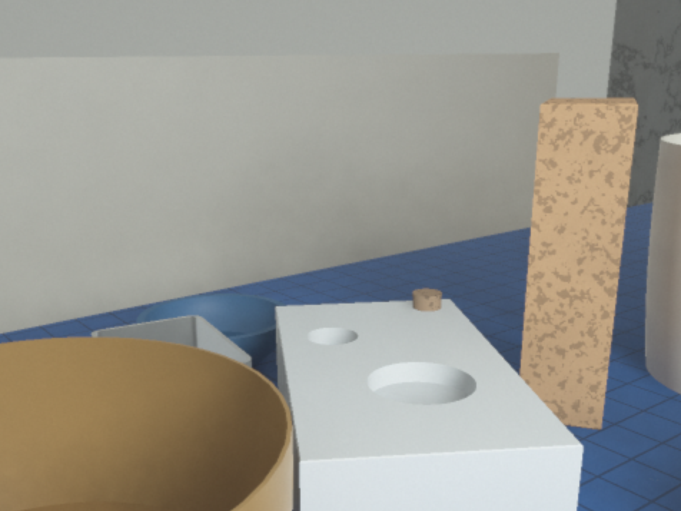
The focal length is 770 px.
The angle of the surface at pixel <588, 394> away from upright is 0 degrees.
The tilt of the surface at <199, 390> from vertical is 1 degree.
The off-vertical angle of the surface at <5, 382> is 1 degree.
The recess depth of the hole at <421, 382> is 1 cm.
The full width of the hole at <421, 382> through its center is 4 cm.
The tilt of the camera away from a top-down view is 76 degrees.
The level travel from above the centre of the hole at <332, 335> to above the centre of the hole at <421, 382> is 7 cm.
